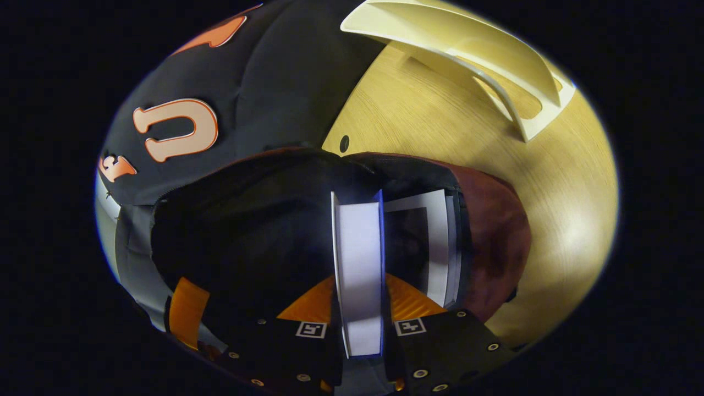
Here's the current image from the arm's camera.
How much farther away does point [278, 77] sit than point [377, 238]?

~17.4 centimetres

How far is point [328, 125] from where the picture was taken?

~54.1 centimetres

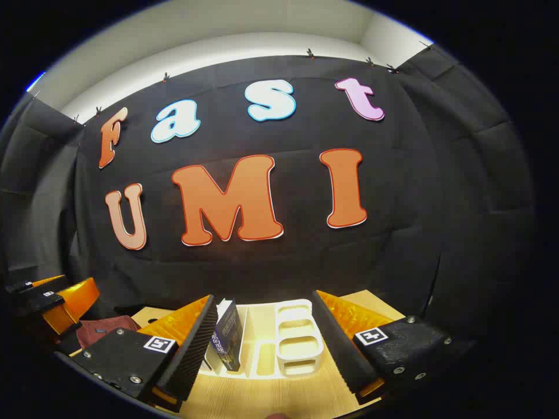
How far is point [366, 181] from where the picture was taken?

~60.6 centimetres

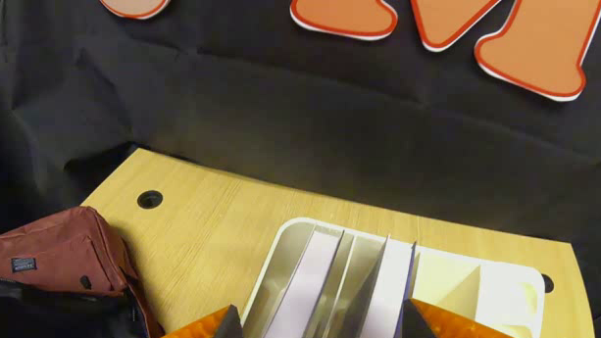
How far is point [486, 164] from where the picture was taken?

~42.2 centimetres

